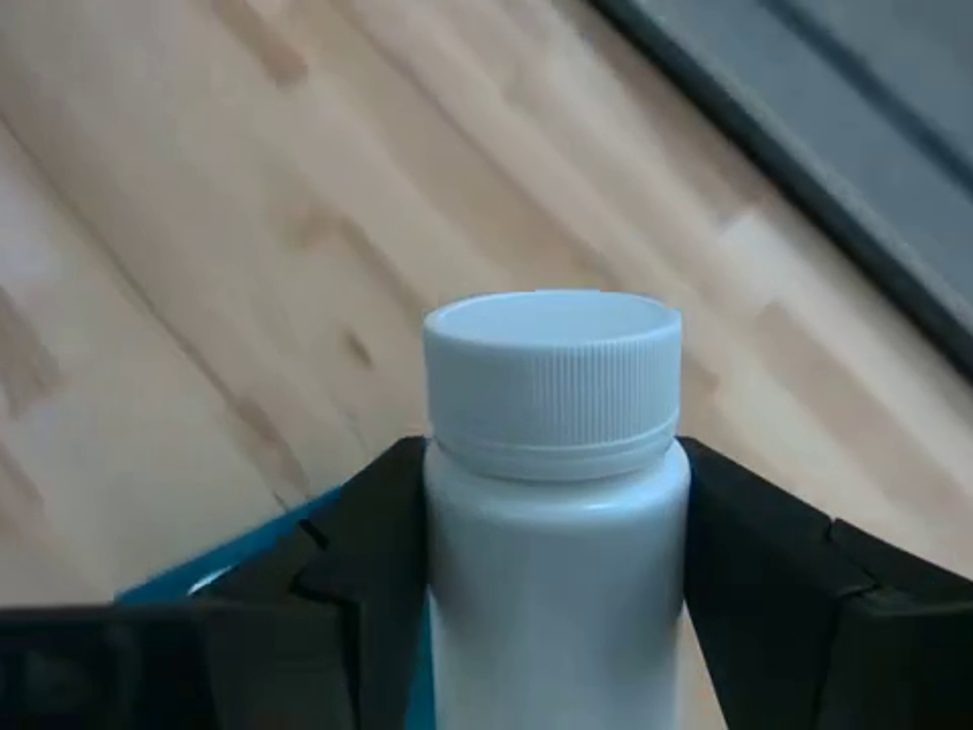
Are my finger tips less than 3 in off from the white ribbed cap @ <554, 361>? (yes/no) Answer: Yes
